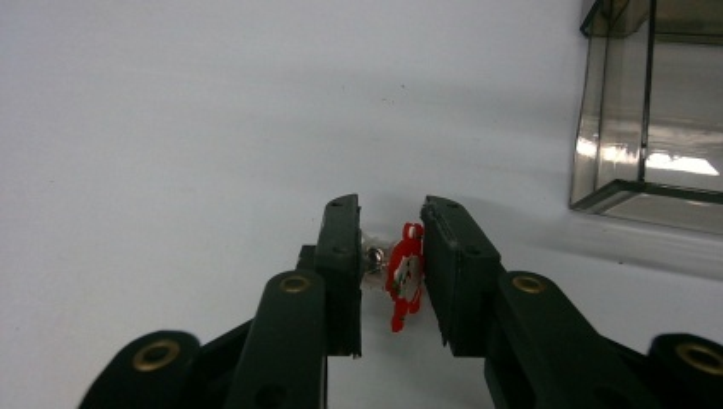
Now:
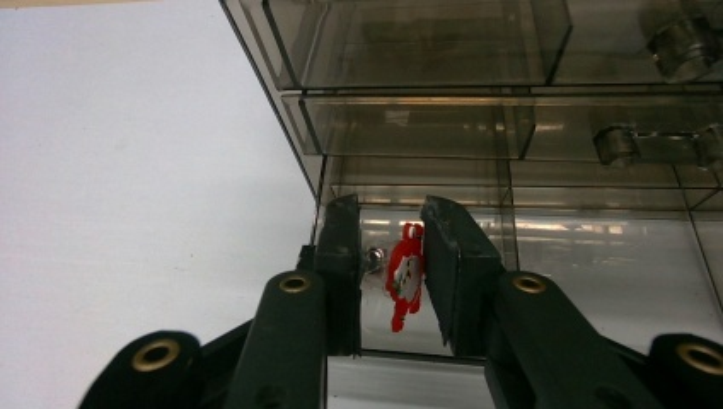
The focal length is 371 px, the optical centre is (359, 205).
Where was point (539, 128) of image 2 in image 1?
out of view
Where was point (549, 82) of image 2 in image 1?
out of view
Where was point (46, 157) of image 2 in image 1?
out of view
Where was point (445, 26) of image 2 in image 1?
out of view
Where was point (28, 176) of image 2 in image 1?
out of view
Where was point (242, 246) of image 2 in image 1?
[468, 79]
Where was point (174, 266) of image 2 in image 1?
[379, 98]
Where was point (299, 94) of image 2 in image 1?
out of view
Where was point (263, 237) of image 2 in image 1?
[495, 70]
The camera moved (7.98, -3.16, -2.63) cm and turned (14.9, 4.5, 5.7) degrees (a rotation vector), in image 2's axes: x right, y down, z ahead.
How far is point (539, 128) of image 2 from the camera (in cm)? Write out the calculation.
In image 1: out of view, so can't triangulate
Depth: about 11.3 cm
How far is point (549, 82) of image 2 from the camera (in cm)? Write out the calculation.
In image 1: out of view, so can't triangulate
Depth: about 9.9 cm
